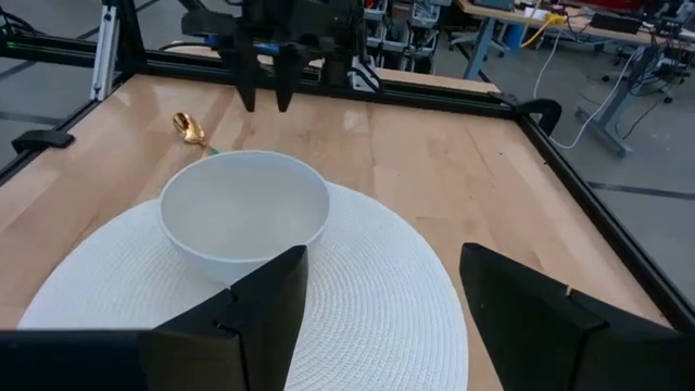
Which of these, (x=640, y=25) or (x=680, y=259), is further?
(x=640, y=25)

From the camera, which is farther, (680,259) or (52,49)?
(680,259)

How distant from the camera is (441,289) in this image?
0.345m

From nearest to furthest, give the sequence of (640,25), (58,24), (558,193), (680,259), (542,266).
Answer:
(542,266) → (558,193) → (680,259) → (640,25) → (58,24)

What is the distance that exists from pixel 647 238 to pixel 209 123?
7.052 feet

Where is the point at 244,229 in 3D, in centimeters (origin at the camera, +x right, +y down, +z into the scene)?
(-10.8, 3.4, 36.3)

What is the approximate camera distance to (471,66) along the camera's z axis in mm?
2477

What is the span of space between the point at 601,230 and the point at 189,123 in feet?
1.859

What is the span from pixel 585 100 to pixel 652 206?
5.040ft

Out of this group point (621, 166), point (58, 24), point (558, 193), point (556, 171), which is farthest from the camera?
point (58, 24)

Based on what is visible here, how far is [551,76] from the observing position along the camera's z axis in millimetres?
3512

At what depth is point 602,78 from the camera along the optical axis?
3.691 metres

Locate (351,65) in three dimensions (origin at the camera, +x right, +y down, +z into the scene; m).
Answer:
(0.004, -0.240, 0.637)

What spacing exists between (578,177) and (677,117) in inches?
148.96

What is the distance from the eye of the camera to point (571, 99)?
3.116m

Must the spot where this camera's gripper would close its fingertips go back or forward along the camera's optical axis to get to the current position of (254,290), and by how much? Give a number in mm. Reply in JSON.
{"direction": "back", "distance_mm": 37}

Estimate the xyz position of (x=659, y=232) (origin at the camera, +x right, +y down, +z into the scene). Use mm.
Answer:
(1619, 187, 1804)

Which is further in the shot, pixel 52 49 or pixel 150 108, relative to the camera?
pixel 52 49

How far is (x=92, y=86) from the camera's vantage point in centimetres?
53.0

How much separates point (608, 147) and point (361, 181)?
9.088ft

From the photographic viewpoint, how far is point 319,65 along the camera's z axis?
70.6 cm

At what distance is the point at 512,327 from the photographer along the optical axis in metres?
0.078

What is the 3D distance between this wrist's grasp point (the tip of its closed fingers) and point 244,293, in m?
0.050

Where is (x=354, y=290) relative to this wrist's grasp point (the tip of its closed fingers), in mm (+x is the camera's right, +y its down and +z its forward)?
(-5, 70, 222)

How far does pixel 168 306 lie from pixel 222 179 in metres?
0.126

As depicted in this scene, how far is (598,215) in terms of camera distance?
463 mm

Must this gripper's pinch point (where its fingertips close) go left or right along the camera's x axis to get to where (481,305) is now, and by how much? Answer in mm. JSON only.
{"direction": "right", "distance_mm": 24}
